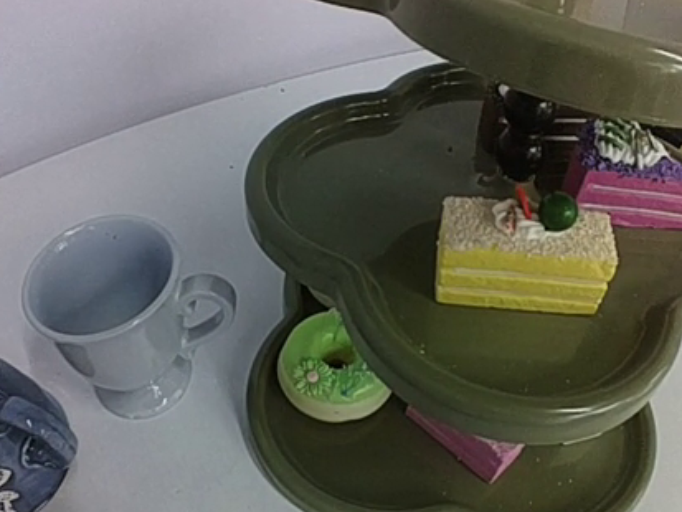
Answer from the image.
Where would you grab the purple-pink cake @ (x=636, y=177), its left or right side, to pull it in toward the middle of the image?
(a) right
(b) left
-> (b) left
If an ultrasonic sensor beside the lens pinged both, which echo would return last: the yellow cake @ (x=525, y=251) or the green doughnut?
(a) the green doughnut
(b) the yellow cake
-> (a) the green doughnut
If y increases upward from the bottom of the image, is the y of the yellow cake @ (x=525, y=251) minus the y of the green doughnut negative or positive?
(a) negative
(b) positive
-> (b) positive
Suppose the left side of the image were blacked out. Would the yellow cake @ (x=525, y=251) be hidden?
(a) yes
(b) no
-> (b) no
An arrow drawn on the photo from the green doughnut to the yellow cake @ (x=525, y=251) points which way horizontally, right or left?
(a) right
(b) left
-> (a) right
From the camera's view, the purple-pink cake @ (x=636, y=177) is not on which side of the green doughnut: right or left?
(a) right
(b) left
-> (b) left
